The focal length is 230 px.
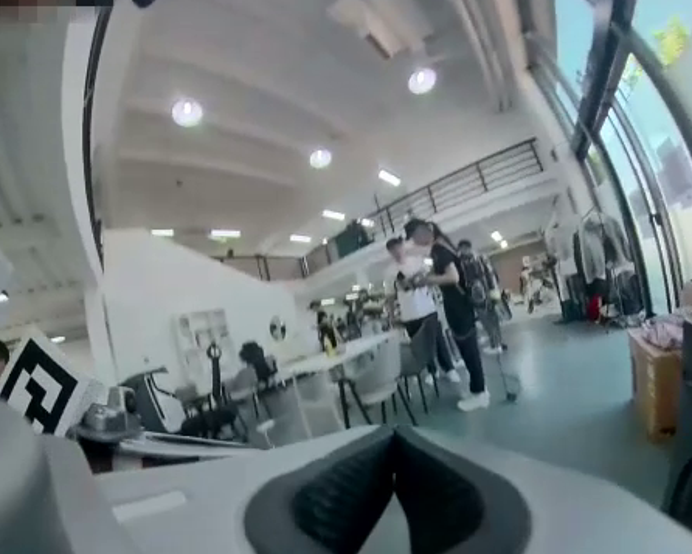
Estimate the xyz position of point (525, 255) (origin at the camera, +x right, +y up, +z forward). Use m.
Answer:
(4.303, 0.677, 4.709)

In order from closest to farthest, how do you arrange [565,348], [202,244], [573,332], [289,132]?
[565,348]
[573,332]
[289,132]
[202,244]

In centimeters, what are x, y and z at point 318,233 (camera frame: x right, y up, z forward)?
(-86.1, 136.2, 750.0)

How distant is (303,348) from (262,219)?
4412 millimetres

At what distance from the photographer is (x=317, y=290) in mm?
7239

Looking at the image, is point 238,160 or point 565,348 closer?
point 565,348

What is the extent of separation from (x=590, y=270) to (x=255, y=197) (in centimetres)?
820.3

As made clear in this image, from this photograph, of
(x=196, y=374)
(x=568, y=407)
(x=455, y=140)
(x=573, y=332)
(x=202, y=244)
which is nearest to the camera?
(x=568, y=407)

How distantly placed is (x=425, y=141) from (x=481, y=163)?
1519 mm

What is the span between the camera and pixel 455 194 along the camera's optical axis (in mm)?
4962

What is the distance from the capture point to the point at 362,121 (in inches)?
222.44

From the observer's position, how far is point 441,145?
16.506ft

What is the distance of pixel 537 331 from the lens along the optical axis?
9.209 feet

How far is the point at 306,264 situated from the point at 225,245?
280.6 cm

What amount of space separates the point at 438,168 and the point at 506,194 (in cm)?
190.7

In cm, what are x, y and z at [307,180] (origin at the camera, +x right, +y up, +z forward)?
(-120.5, 292.9, 716.5)

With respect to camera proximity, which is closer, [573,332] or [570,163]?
[573,332]

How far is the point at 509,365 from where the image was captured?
2044 millimetres

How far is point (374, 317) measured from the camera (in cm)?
431.4

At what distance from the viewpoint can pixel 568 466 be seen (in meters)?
0.564

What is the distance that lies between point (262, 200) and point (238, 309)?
3.791 metres

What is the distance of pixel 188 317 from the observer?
4.326 meters

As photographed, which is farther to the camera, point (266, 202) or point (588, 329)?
point (266, 202)
